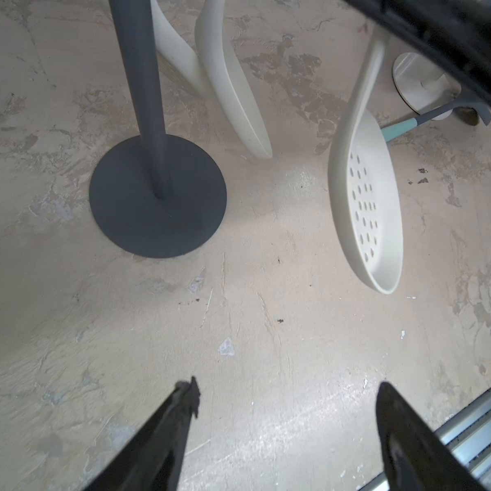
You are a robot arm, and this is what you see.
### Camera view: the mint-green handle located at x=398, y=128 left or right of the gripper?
right

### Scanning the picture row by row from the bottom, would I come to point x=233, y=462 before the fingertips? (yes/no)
Yes.

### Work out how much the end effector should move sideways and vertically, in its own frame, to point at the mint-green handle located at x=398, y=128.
Right: 180 mm; up: 37 mm.

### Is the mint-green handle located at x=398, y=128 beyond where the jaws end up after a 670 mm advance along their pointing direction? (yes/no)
No.

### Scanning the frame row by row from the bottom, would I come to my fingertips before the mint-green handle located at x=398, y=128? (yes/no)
Yes.

